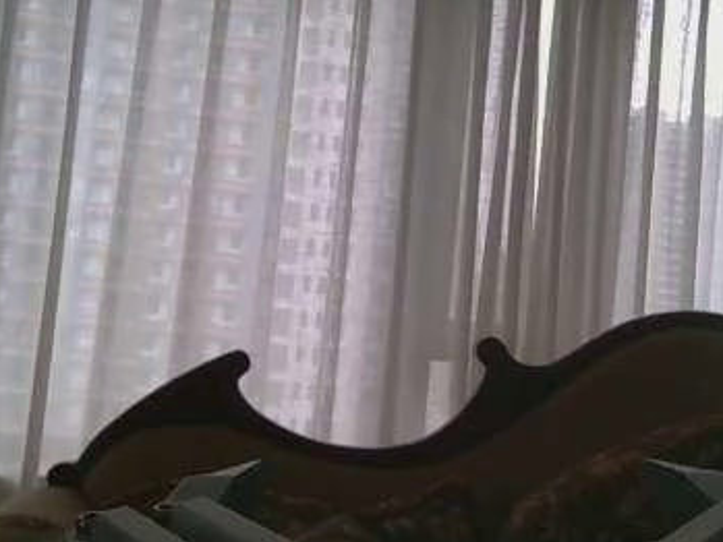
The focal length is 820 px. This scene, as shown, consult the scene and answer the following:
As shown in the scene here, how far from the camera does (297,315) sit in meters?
2.260

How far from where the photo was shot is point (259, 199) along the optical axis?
226.6 centimetres

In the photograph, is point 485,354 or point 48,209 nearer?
point 485,354

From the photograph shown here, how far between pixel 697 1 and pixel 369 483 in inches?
72.46

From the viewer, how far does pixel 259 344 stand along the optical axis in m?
2.244

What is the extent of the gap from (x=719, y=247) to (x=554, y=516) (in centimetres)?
133.6

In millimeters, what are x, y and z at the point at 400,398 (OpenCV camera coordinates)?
(111, 356, 2280)

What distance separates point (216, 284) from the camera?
88.20 inches

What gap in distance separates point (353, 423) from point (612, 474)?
2.956ft

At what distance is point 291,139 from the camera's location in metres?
2.285

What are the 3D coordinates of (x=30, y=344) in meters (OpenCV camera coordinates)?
(-0.867, 0.193, 2.182)

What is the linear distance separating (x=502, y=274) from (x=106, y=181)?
1121mm

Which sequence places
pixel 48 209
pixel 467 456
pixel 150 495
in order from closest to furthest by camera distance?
pixel 150 495, pixel 467 456, pixel 48 209

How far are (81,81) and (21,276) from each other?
542 mm

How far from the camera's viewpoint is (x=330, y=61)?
2312 millimetres

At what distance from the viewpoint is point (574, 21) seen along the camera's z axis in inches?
95.41

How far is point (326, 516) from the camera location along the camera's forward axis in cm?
146.6

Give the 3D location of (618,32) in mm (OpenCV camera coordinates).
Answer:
(779, -728, 2439)

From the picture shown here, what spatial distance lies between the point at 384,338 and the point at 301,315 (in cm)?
23.9

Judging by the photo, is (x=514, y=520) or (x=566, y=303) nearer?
(x=514, y=520)

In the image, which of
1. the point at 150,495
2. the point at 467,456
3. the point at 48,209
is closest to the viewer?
the point at 150,495

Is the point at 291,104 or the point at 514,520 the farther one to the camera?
the point at 291,104

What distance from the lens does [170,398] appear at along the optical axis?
1.653m
